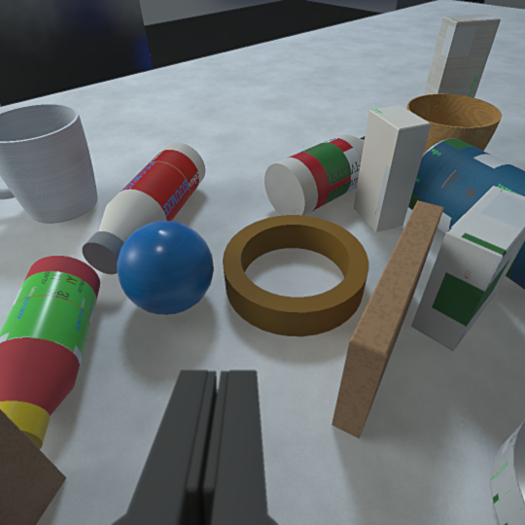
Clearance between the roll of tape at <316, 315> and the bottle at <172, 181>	59 millimeters
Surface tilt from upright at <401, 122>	90°
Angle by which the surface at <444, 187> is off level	62°
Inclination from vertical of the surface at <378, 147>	0°
